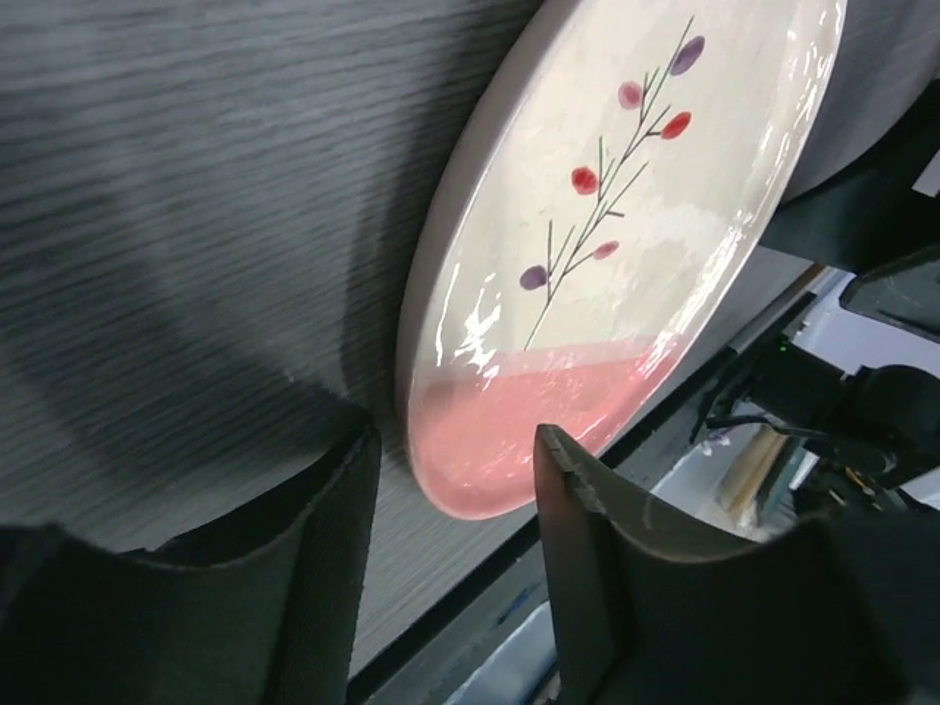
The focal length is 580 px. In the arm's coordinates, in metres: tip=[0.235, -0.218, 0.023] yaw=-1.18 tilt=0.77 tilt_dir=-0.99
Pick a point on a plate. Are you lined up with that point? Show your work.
Plate: at (622, 165)
Where the gripper would land if it went straight down: (441, 413)
Offset right in the image ≈ 0.065 m
Offset up in the image ≈ 0.049 m
Image right, in the arm's axes = (cos(yaw), sin(yaw)) = (cos(-1.18), sin(-1.18)) = (0.381, -0.925)
Image up, in the arm's axes = (-sin(yaw), cos(yaw)) = (0.925, 0.381)
Move = offset right × image right + offset up × image up = 0.065 × (0.381, -0.925) + 0.049 × (0.925, 0.381) = (0.070, -0.041) m
Goal = tip + move = (0.235, -0.218) + (0.070, -0.041) = (0.305, -0.259) m
Length of the move = √(0.070² + (-0.041)²) = 0.081 m
Lined up (within 0.02 m)? 0.081 ≥ 0.02, so no
